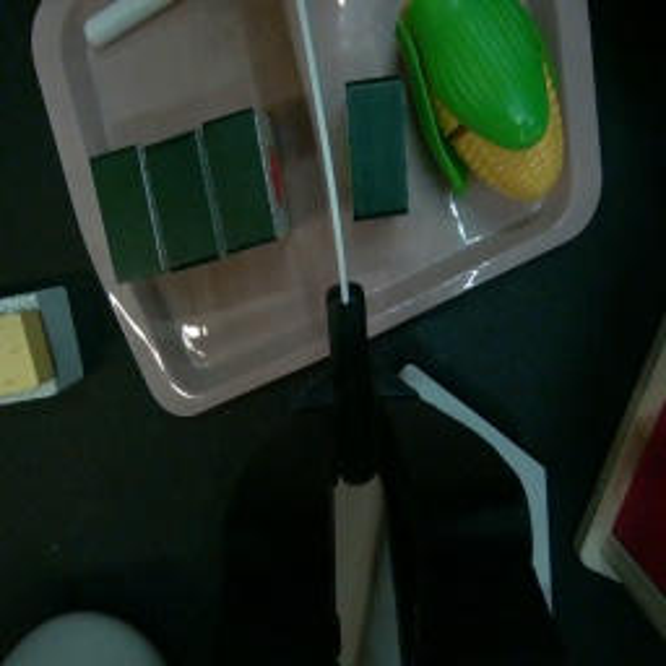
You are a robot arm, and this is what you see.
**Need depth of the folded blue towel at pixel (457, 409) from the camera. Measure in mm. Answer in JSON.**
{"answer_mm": null}

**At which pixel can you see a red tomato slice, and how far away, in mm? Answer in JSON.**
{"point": null, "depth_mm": null}

